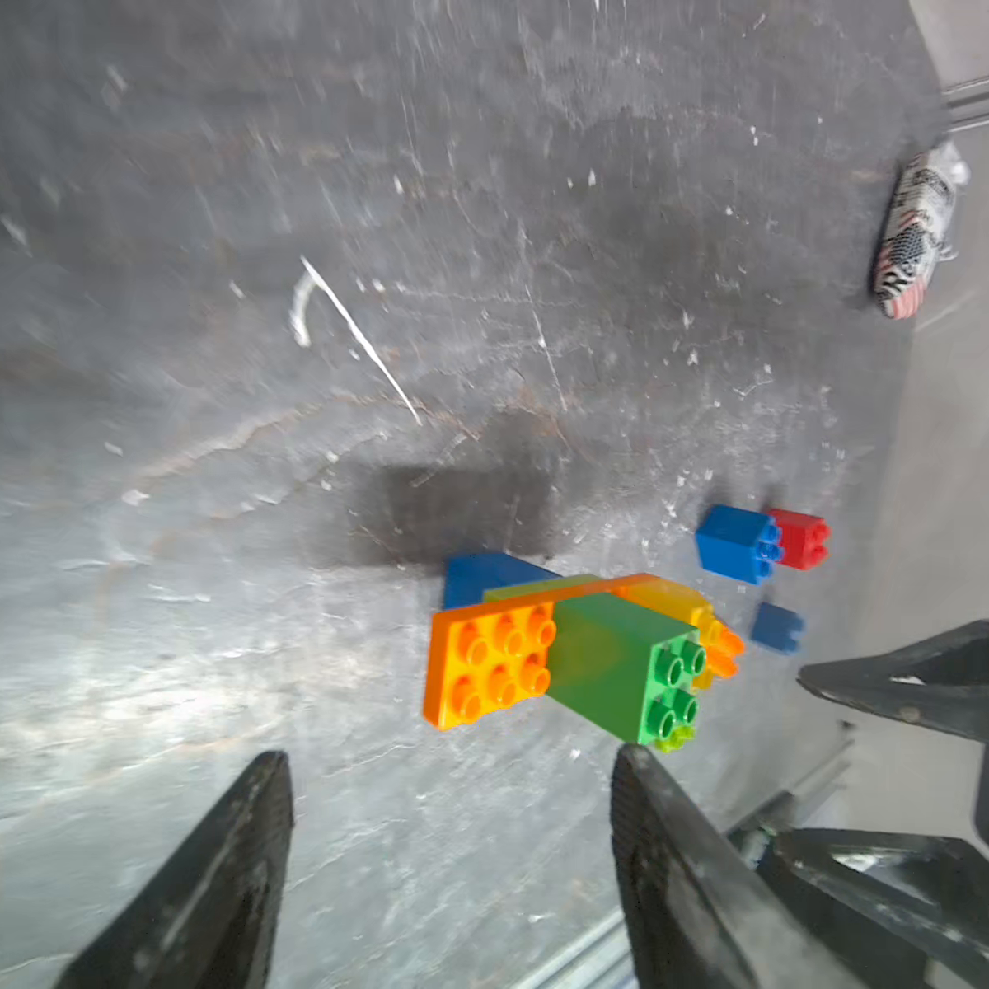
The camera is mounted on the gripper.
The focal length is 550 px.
Question: How much reach is still needed along the approach axis to get level with the green brick at column 625, row 664?
Answer: That'd be 0.06 m.

Question: Looking at the image, how far left or right of the fingertips is the green brick at column 625, row 664?
Answer: 0.05 m right.

